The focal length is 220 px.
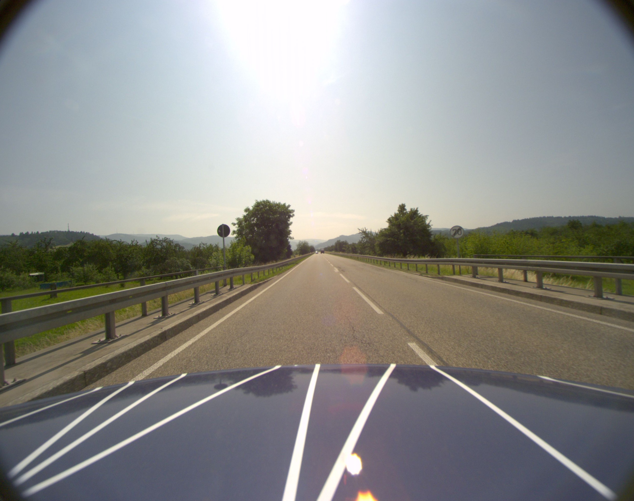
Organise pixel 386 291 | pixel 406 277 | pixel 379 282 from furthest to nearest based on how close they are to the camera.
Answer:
1. pixel 406 277
2. pixel 379 282
3. pixel 386 291

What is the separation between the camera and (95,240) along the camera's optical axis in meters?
47.0

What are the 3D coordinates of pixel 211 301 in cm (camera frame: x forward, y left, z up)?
(736, 353, -161)

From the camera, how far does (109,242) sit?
2108 inches

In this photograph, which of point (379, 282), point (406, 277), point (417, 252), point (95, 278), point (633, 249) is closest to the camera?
point (379, 282)

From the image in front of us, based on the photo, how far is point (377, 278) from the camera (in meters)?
13.9

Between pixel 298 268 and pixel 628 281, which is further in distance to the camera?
pixel 298 268

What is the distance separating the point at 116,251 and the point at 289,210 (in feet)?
143

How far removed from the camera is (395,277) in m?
14.3

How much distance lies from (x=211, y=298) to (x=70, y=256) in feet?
197

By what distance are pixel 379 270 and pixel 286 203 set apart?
2147cm

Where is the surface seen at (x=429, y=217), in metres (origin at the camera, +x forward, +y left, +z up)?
(29.58, -14.75, 4.71)

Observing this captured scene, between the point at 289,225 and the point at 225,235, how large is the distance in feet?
79.8

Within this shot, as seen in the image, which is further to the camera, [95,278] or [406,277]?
[95,278]

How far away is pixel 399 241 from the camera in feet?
90.2

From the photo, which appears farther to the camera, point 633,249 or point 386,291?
point 633,249

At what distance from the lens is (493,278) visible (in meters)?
10.4

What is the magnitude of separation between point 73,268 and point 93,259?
3311 millimetres

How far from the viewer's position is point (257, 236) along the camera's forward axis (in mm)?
36193

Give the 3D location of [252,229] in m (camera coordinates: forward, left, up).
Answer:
(30.35, 9.03, 3.23)

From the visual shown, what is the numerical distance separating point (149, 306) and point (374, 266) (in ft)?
68.0

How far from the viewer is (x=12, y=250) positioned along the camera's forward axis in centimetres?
4570

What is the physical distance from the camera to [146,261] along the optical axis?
48.0m
